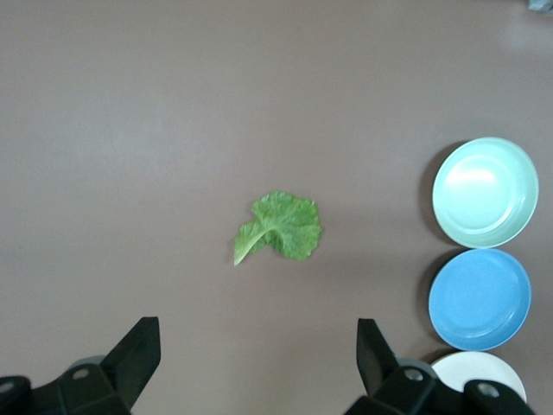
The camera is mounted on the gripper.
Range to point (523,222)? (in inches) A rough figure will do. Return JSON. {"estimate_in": 24}
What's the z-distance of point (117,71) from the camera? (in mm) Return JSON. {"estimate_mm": 557}
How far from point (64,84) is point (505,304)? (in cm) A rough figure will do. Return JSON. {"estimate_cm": 89}
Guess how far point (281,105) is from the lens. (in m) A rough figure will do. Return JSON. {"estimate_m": 0.58}
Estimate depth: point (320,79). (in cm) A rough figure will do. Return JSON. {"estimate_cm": 58}
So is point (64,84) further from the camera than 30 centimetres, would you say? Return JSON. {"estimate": true}
